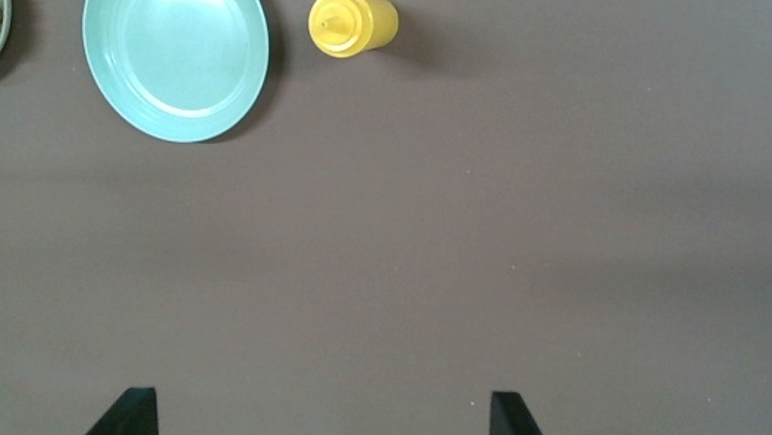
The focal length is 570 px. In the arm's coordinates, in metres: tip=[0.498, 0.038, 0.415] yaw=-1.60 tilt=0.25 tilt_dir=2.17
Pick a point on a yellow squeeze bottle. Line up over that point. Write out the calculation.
Yellow squeeze bottle: at (351, 24)
Going straight down, the gripper lands at: (437, 148)
Gap right in the picture ~ -0.051 m
Gap up in the picture ~ 0.114 m
Picture right, in the arm's axes = (cos(yaw), sin(yaw)) = (cos(-1.60), sin(-1.60)) = (-0.029, -1.000)
Picture up, in the arm's axes = (-sin(yaw), cos(yaw)) = (1.000, -0.029)
Move = gap right * picture right + gap up * picture up = -0.051 * (-0.029, -1.000) + 0.114 * (1.000, -0.029) = (0.115, 0.048) m
Target = tip + move = (0.498, 0.038) + (0.115, 0.048) = (0.613, 0.086) m
Length of the move = sqrt(0.115**2 + 0.048**2) = 0.125 m
Lined up before moving (within 0.02 m)? 0.125 >= 0.02, so no
